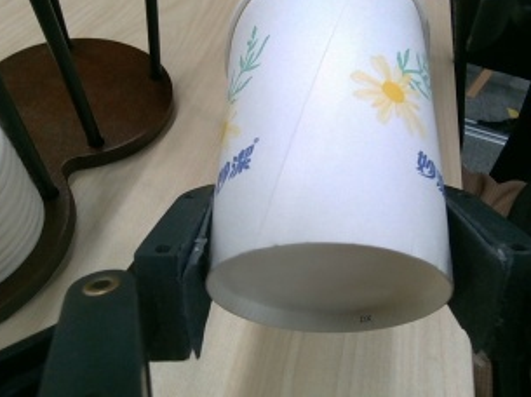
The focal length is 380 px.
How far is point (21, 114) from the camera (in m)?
0.207
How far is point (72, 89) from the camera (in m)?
0.171
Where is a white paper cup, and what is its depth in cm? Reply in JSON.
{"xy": [329, 263], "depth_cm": 6.4}
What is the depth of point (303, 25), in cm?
8.0
